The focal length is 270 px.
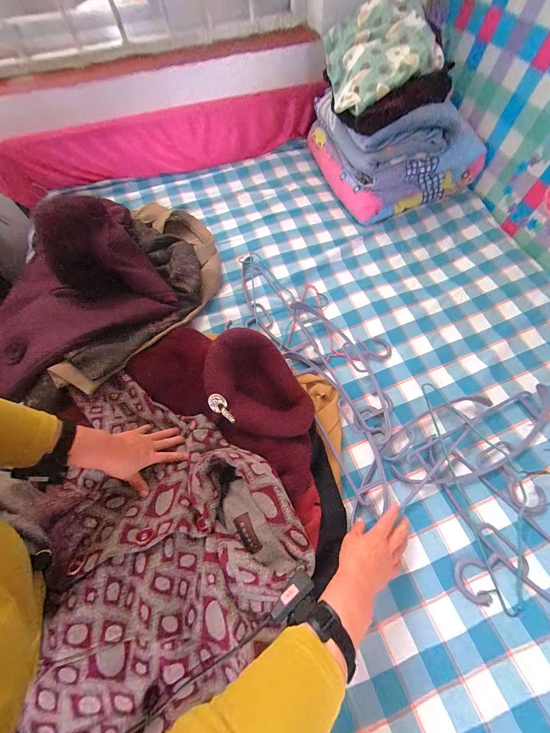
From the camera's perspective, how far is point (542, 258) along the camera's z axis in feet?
2.481

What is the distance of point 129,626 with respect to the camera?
39.6 cm

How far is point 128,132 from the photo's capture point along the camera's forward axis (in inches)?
33.69

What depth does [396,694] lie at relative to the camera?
0.402 meters

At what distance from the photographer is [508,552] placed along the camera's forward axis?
1.545 feet

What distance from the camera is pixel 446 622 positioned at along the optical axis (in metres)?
0.438

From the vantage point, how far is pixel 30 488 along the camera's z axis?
49.6cm

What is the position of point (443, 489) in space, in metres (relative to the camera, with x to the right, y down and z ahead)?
(0.329, 0.239, 0.527)

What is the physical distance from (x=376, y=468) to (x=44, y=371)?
2.379 feet

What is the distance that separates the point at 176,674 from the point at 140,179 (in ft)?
4.191

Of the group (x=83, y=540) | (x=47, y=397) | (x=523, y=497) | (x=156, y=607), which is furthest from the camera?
(x=47, y=397)

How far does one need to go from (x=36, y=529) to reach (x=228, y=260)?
763 mm

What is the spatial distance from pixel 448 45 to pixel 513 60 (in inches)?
8.95

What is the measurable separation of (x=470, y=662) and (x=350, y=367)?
52.8 centimetres

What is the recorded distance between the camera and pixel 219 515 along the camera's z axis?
17.94 inches

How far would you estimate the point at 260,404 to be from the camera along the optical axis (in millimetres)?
538

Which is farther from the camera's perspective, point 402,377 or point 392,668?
point 402,377

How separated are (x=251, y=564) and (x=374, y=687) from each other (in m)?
0.263

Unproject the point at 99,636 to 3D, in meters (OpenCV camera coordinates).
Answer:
(-0.249, 0.383, 0.383)

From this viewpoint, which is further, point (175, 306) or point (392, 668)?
point (175, 306)

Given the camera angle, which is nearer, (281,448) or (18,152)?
(281,448)

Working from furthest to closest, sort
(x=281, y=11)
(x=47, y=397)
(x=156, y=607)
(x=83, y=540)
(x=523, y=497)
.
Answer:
(x=281, y=11) > (x=47, y=397) > (x=523, y=497) > (x=83, y=540) > (x=156, y=607)

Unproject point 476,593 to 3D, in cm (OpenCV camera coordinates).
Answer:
(33.9, 38.2, 45.4)
